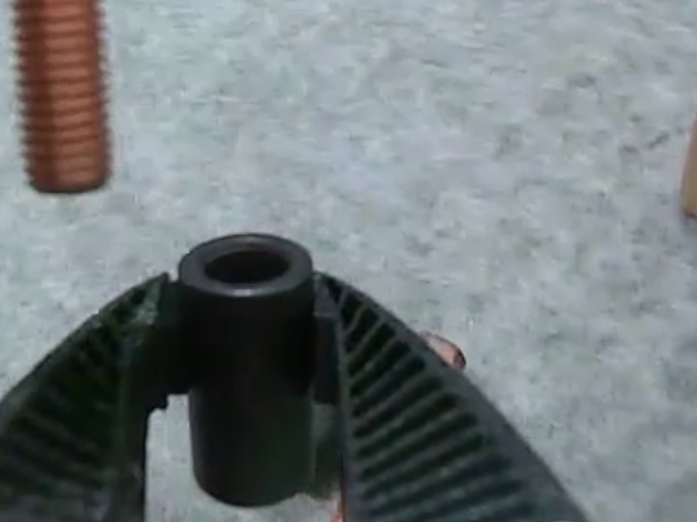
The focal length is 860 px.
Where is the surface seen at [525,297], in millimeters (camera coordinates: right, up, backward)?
(48, -10, -240)

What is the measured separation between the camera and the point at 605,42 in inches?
11.34

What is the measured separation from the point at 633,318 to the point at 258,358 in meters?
0.137

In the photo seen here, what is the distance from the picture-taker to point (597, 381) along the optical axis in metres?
0.224

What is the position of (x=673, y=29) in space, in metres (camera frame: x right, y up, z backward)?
(0.107, 0.077, -0.286)

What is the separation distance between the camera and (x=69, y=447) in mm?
98

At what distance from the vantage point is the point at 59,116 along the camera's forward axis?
93mm

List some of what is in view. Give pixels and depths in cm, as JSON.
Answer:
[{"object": "black cylindrical sleeve", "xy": [249, 382], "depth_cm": 12.8}]

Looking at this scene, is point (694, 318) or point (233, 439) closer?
point (233, 439)

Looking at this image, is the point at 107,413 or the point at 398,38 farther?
the point at 398,38

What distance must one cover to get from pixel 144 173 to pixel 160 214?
2.1 cm

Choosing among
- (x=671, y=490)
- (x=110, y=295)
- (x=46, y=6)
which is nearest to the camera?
(x=46, y=6)

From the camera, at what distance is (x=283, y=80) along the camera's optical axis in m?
0.305

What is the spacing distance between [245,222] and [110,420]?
0.561 ft

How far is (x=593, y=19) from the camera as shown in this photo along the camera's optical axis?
0.970ft

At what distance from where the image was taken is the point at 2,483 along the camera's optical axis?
92 mm

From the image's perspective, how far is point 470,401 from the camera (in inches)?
4.15

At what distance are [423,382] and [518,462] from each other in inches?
0.67
